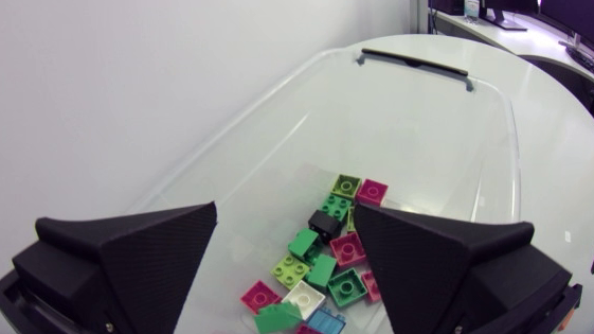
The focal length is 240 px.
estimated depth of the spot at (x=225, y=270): 7.8 in.
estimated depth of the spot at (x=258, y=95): 20.3 in.
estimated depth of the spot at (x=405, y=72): 7.5 in.
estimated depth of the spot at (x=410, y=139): 9.2 in.
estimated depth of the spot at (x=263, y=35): 18.1 in.
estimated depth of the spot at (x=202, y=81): 15.5 in.
